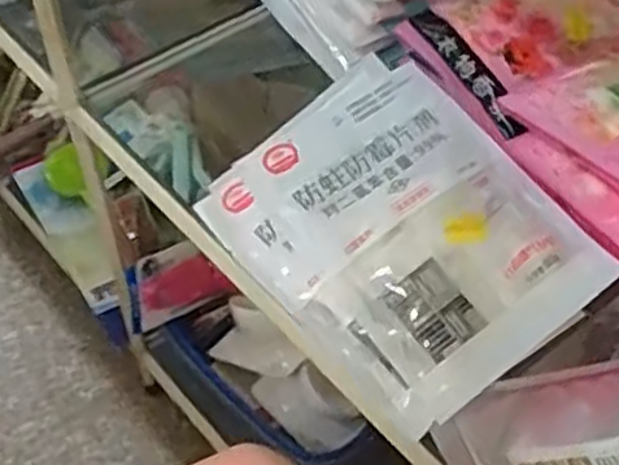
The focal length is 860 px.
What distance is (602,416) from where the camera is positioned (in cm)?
47.1

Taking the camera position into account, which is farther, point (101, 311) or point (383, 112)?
point (101, 311)

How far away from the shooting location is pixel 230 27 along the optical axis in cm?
73.4

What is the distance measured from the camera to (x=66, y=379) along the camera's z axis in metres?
1.028

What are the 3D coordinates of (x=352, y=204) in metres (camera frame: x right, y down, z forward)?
(0.024, -0.016, 0.486)

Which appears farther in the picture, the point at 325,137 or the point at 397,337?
the point at 325,137

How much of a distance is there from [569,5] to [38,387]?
0.742 metres

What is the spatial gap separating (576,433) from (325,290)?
0.513 feet

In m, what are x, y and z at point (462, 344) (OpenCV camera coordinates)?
(0.080, 0.059, 0.450)

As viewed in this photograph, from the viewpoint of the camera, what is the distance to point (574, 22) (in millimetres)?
581

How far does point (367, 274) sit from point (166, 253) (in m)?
0.386

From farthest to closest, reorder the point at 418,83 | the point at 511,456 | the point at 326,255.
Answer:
the point at 418,83 > the point at 326,255 > the point at 511,456

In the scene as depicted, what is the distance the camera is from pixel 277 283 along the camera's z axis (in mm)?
496

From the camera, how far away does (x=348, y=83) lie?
539mm

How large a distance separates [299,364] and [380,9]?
0.342 m

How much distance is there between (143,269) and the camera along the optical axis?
2.661 ft

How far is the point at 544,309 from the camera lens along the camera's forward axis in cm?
45.7

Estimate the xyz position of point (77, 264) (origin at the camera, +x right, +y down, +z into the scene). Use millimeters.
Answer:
(-259, 35, 974)

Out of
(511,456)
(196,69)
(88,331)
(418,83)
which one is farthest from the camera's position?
(88,331)

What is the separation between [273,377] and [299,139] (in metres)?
0.354

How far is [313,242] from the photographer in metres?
0.487

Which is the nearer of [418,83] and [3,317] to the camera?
[418,83]

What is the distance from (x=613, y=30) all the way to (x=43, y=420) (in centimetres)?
74.6
